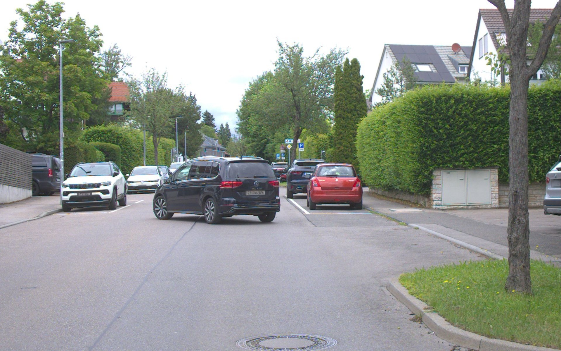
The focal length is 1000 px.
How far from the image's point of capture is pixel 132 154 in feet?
246

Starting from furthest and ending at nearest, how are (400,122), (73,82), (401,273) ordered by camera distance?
1. (73,82)
2. (400,122)
3. (401,273)

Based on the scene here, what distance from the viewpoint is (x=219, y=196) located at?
24.8m

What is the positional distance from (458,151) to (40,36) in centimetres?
2887

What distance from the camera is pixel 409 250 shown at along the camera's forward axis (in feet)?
56.0

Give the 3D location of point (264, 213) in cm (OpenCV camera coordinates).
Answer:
(-33, 99, 2423)

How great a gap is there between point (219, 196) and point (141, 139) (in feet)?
173

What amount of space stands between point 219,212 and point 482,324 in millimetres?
16188

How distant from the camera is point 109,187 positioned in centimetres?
3323

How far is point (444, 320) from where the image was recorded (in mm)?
9080

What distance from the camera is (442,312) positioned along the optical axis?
30.8ft

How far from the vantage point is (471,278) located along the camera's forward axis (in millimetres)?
11759

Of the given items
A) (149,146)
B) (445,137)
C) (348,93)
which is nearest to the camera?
(445,137)

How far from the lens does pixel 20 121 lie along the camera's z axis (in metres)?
55.1

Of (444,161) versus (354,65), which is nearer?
(444,161)

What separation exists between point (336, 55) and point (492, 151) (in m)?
33.5

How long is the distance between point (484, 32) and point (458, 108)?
43216mm

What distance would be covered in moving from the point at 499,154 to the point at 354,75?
29.7 m

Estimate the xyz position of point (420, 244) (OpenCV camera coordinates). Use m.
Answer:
(2.59, 1.31, 18.29)

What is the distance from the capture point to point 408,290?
435 inches

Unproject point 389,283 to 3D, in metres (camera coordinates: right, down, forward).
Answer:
(1.39, 1.39, 12.51)

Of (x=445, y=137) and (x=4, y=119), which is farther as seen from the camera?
(x=4, y=119)

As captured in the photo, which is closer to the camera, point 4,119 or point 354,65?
point 4,119
